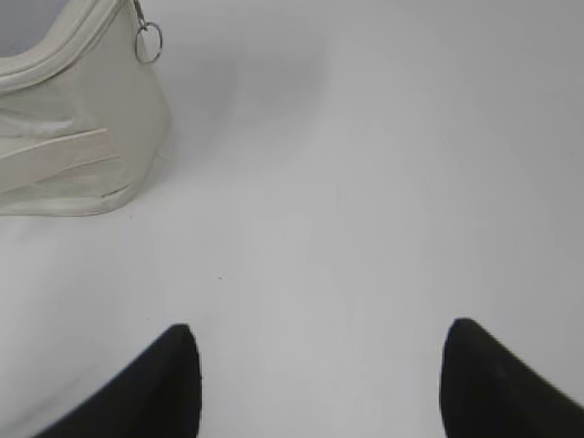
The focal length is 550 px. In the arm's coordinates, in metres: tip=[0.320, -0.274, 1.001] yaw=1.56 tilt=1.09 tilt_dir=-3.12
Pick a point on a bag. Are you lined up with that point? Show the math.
Bag: pixel (54, 126)
Spot straight below the gripper: below the image
Error right in the image: about -0.168 m
Error up in the image: about 0.224 m
Image right, in the arm's axes = (cos(yaw), sin(yaw)) = (cos(1.56), sin(1.56)) = (0.011, 1.000)
Image up, in the arm's axes = (-sin(yaw), cos(yaw)) = (-1.000, 0.011)
Move = error right * image right + error up * image up = -0.168 * (0.011, 1.000) + 0.224 * (-1.000, 0.011) = (-0.226, -0.166) m
Target = tip + move = (0.320, -0.274) + (-0.226, -0.166) = (0.094, -0.440) m
Length of the move = sqrt((-0.226)^2 + (-0.166)^2) = 0.280 m
Lined up (within 0.02 m)? 0.280 >= 0.02, so no
